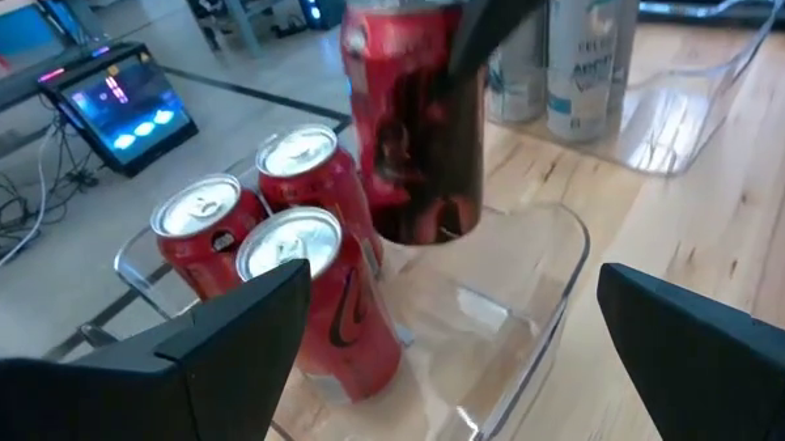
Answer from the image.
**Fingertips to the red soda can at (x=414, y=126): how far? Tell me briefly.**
From the end effector fingertips to the red soda can at (x=414, y=126) it is 8.6 cm.

